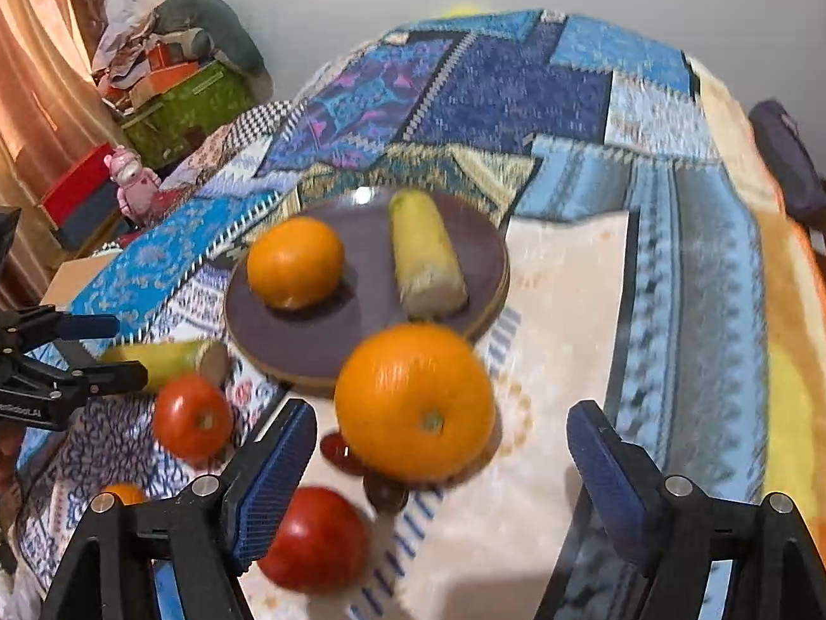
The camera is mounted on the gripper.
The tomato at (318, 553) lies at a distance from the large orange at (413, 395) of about 0.073 m.
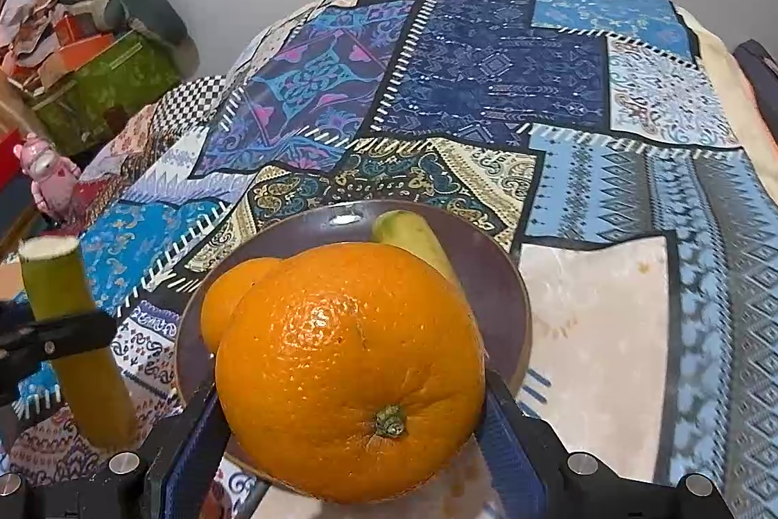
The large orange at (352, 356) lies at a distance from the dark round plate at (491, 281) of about 0.155 m.
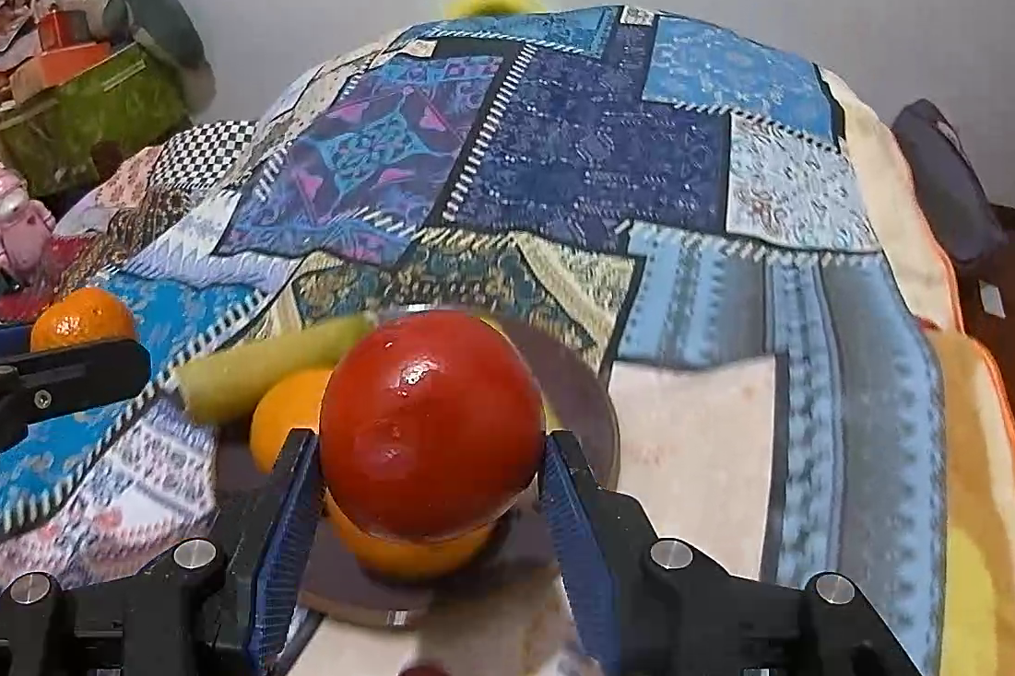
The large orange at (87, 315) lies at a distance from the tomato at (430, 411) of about 0.117 m.
